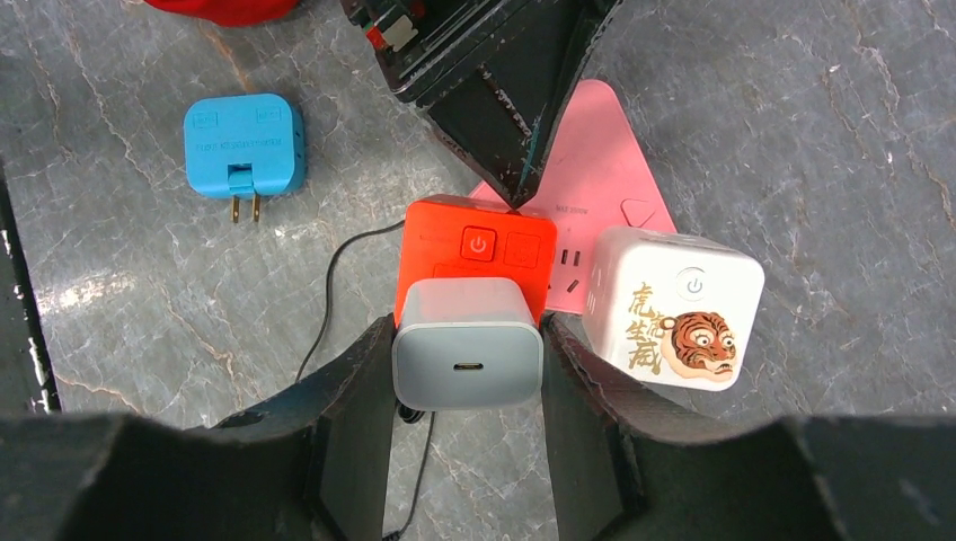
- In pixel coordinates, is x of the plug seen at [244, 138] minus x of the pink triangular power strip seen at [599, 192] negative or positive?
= negative
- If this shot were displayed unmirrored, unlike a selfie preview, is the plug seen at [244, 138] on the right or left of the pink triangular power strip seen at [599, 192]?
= left
